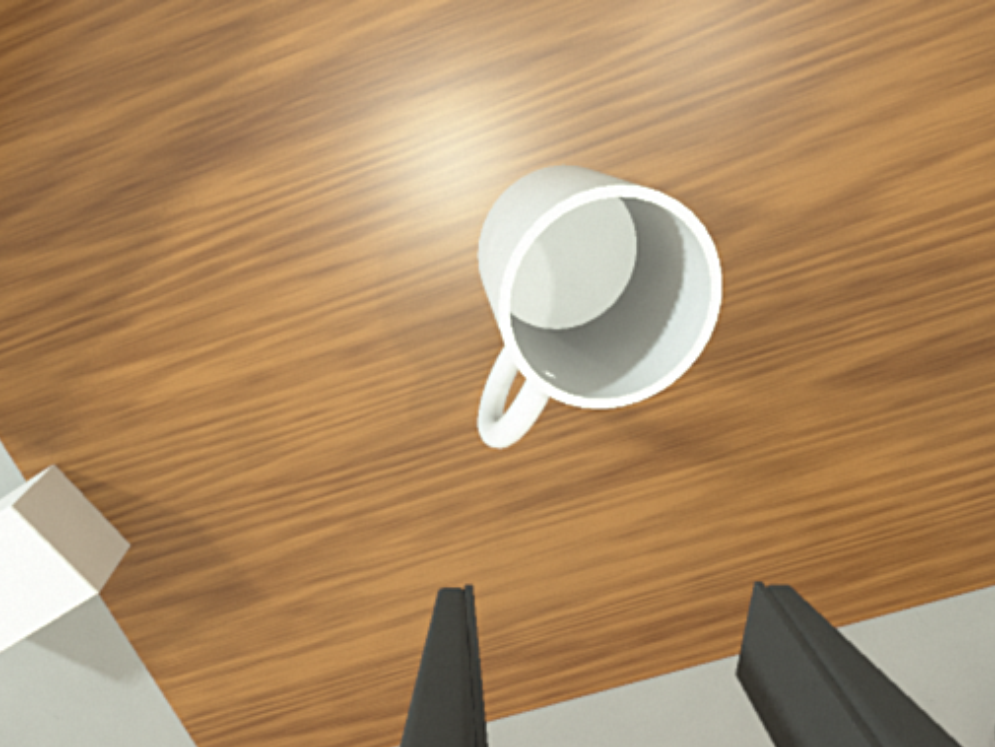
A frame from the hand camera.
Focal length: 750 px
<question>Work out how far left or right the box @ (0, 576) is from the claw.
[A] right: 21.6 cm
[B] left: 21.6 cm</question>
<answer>[B] left: 21.6 cm</answer>
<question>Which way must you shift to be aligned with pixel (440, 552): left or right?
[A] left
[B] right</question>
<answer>[A] left</answer>
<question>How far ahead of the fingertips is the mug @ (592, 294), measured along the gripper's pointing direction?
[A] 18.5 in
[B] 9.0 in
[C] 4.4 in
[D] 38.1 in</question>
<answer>[B] 9.0 in</answer>
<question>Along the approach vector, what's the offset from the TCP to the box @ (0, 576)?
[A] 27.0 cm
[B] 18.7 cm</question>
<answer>[B] 18.7 cm</answer>
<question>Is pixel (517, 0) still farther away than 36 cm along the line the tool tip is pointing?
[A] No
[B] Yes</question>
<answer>[A] No</answer>
